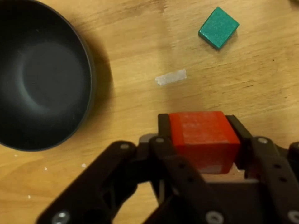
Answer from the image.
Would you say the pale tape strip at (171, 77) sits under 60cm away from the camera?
Yes
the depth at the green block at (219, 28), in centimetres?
25.4cm
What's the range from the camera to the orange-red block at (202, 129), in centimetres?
13.9cm
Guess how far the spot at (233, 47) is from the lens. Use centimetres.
27.8cm
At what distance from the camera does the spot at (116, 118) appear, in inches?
12.5in
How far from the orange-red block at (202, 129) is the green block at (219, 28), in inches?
6.4in
